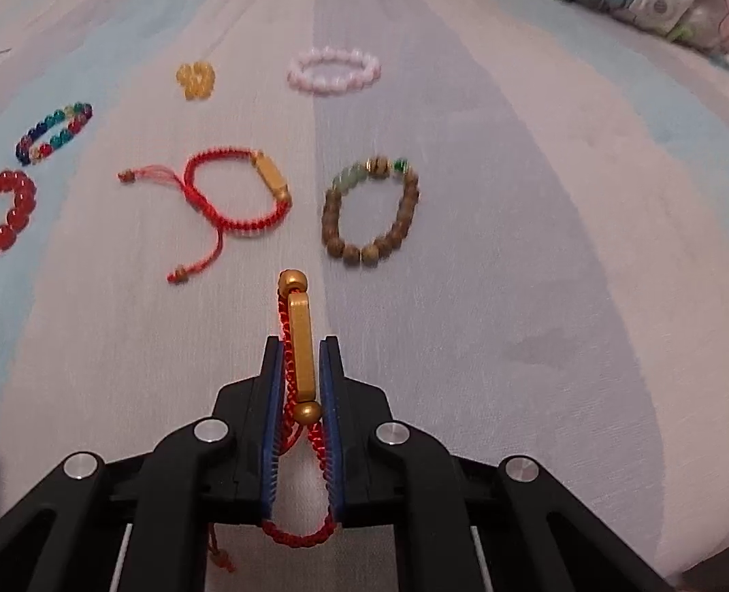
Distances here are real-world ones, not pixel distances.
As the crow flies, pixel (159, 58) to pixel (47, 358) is 0.30 metres.
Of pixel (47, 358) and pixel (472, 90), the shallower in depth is pixel (47, 358).
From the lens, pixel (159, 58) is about 0.30 metres away.
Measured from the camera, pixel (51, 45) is 0.36 metres away.
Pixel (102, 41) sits 0.35 metres from the camera.
